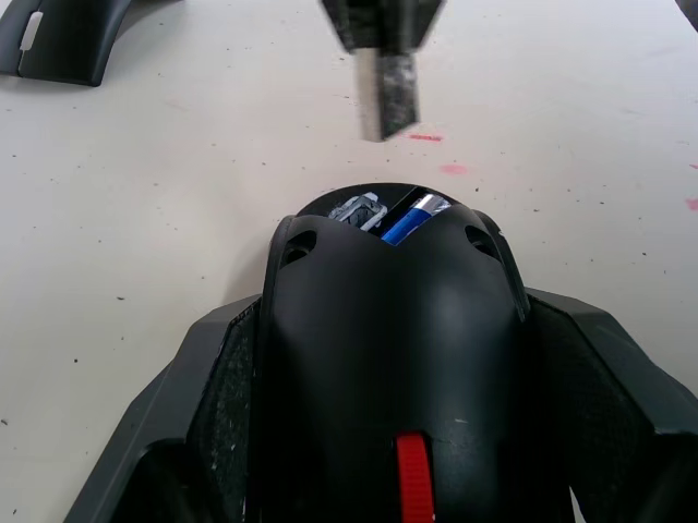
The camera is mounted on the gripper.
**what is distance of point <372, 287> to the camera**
8.6 cm

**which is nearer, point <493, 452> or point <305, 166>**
Point <493, 452>

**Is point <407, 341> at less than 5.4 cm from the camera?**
No

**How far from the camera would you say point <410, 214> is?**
10.7 cm

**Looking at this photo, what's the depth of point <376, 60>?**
6.9 cm

